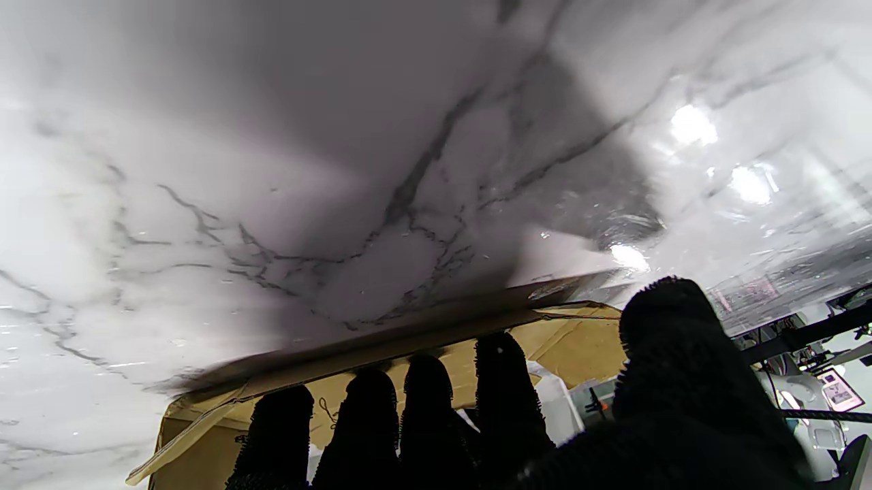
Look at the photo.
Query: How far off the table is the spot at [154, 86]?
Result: 0 mm
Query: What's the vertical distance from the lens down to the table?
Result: 45 mm
